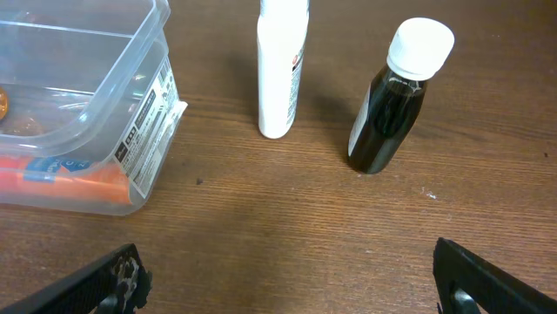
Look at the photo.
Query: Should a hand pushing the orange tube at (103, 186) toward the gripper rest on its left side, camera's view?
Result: yes
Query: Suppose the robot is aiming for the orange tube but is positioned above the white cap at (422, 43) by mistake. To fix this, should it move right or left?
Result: left
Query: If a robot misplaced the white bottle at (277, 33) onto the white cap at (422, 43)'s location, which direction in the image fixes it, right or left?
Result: left
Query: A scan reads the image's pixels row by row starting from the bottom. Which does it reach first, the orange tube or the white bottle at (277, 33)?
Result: the orange tube
